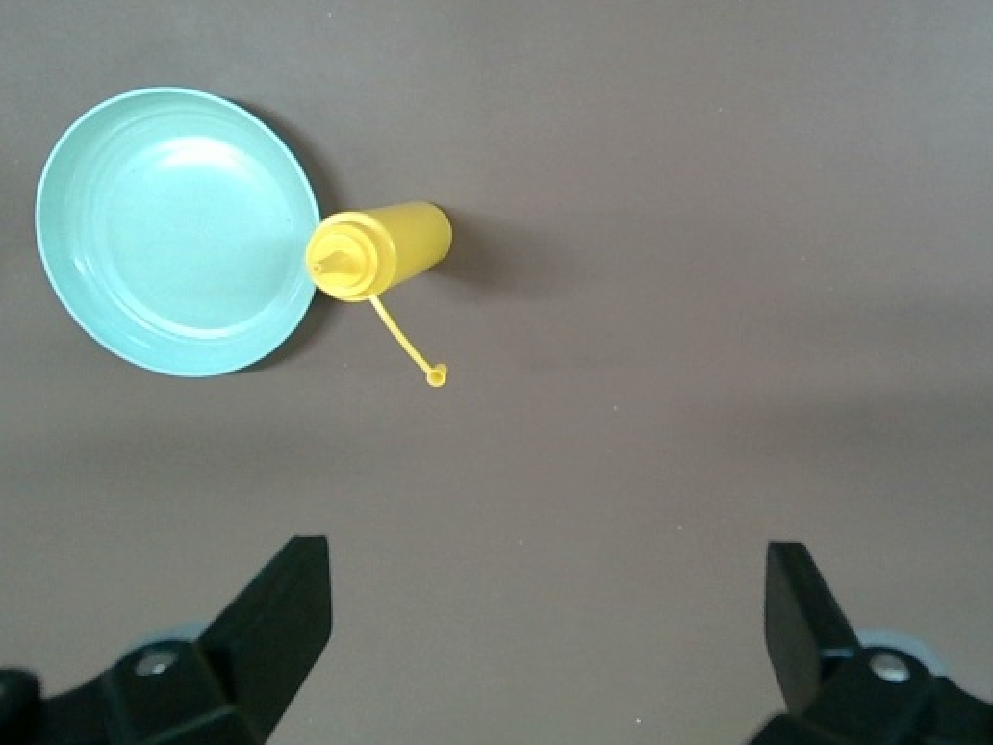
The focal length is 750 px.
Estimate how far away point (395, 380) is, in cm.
54.9
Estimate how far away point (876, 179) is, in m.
0.515
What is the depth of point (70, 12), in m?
0.508
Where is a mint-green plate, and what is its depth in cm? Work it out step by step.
Pixel: (178, 214)
Endpoints: (165, 372), (187, 88)
Apparent size = sqrt((187 - 165)^2 + (372 - 88)^2) = 285 px
True size: about 20.0 cm
Distance = focal length * true size / apparent size = 750 * 20.0 / 285 = 52.6 cm
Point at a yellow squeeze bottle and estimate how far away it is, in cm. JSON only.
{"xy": [364, 249], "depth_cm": 38.2}
